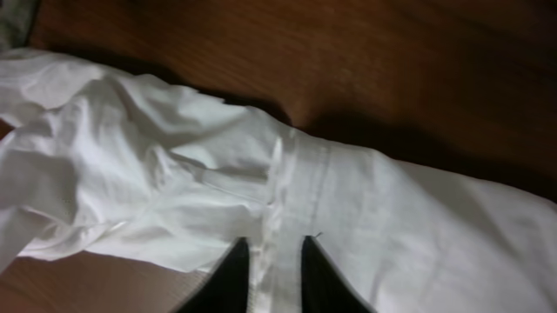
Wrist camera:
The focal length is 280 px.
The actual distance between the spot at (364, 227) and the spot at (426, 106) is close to 9.6 cm.
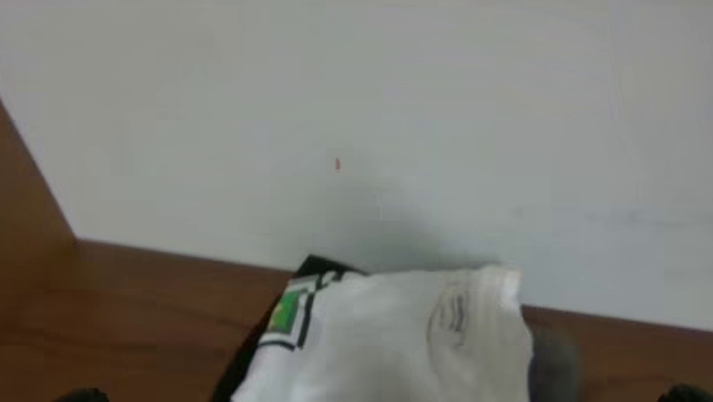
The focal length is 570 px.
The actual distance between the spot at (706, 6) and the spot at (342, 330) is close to 35.7 cm.
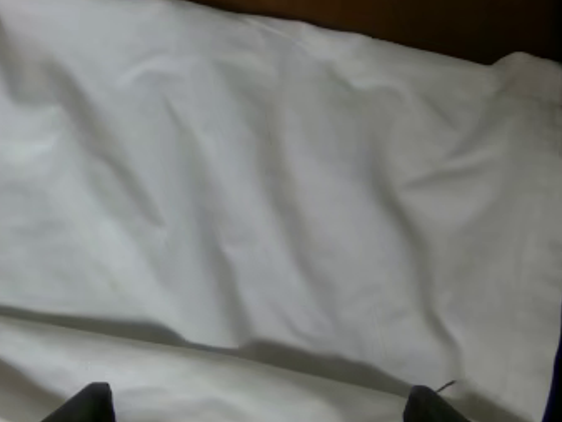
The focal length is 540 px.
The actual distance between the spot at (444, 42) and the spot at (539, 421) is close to 18.8 cm.
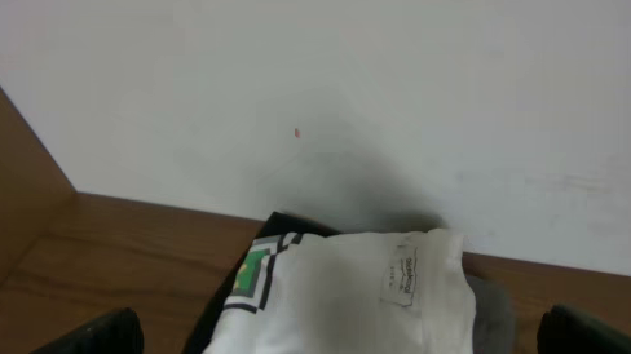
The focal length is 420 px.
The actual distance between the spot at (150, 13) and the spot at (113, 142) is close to 20.9 cm.
